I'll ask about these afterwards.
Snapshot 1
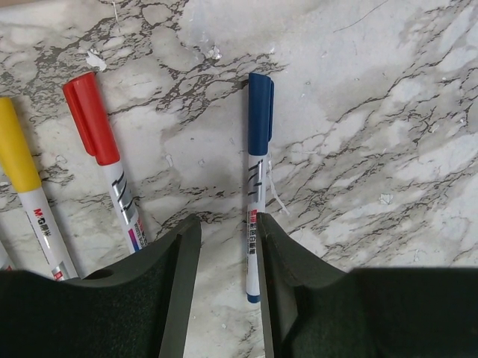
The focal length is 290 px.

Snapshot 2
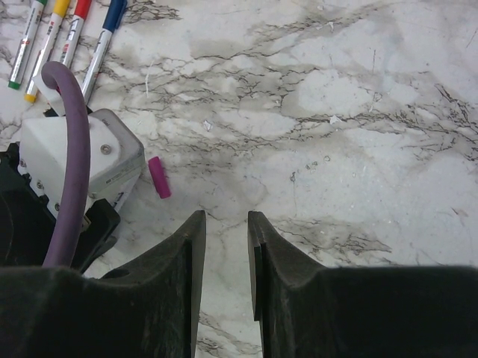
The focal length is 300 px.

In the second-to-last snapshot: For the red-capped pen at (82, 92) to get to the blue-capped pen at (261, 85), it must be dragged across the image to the right.
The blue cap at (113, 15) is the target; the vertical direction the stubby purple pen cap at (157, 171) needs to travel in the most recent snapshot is up.
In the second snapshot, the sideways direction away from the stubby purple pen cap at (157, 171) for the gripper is right.
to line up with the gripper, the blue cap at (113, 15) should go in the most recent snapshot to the right.
